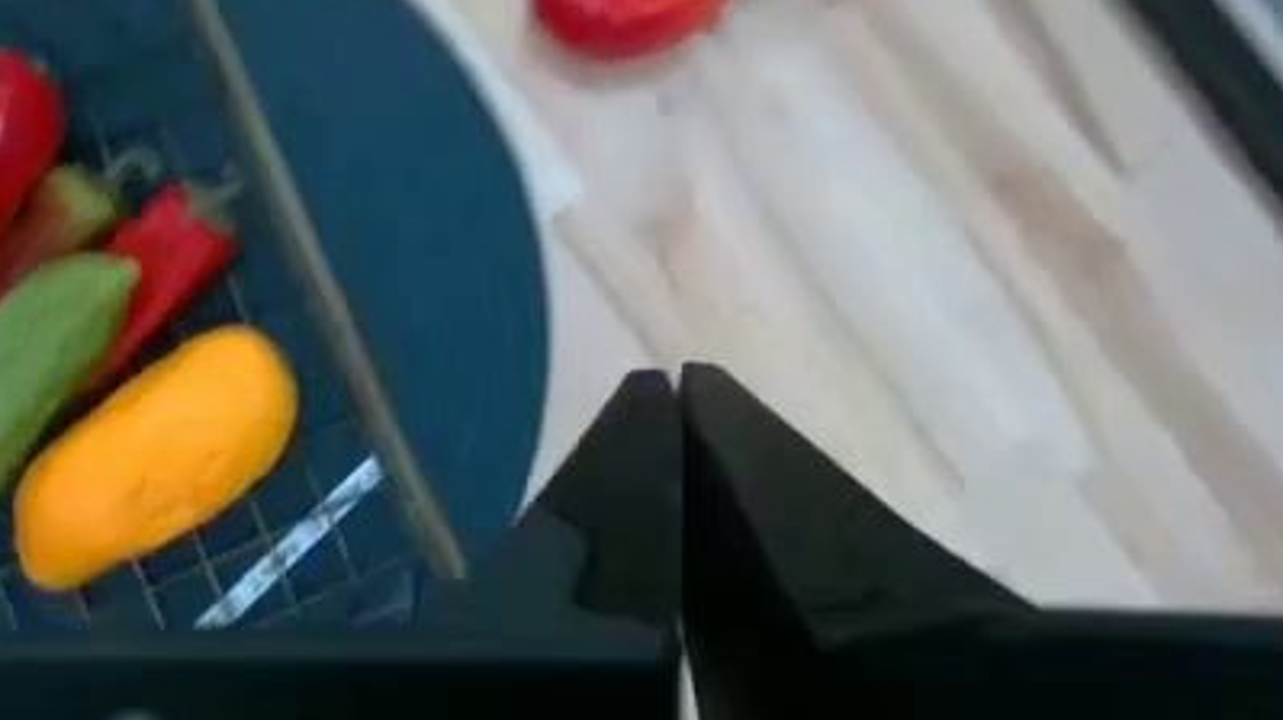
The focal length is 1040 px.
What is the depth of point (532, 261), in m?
0.414
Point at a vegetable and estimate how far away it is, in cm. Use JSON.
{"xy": [178, 441], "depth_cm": 35.7}
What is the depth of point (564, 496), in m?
0.075
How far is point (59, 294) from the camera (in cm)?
34.8
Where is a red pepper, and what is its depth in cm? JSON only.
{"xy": [178, 236], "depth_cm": 37.6}
